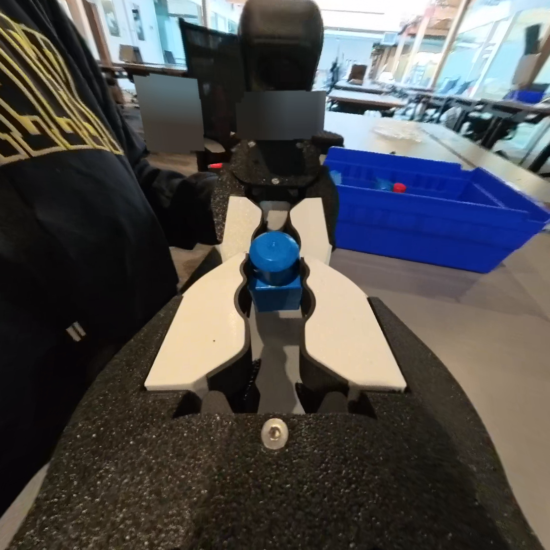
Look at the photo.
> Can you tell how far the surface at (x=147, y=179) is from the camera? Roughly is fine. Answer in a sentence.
The distance between the camera and the surface at (x=147, y=179) comes out to 297 millimetres.
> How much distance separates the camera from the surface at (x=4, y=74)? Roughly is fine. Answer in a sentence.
As far as I can tell, the surface at (x=4, y=74) is 137 millimetres from the camera.
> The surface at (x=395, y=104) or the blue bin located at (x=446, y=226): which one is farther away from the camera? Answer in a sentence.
Of the surface at (x=395, y=104) and the blue bin located at (x=446, y=226), the more distant from the viewpoint is the surface at (x=395, y=104).
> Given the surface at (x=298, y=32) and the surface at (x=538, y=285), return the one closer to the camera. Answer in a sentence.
In this photo, of the surface at (x=298, y=32) and the surface at (x=538, y=285), the one closer to the camera is the surface at (x=298, y=32).
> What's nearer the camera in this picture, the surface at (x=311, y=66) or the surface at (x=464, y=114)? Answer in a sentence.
In the depth comparison of the surface at (x=311, y=66) and the surface at (x=464, y=114), the closer one is the surface at (x=311, y=66).
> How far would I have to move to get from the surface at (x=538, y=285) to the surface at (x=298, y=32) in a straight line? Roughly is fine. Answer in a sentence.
Between the surface at (x=538, y=285) and the surface at (x=298, y=32), the distance is 465 millimetres.
